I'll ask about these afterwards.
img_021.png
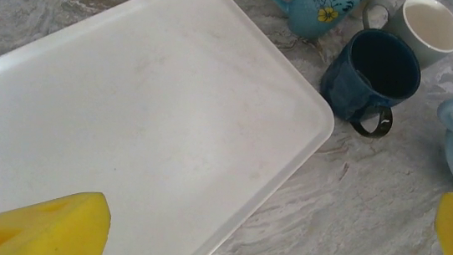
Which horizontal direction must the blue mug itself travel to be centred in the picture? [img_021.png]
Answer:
left
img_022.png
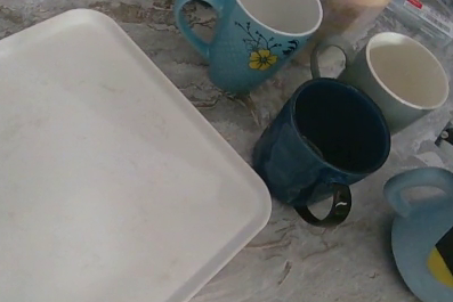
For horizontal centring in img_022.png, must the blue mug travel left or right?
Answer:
left
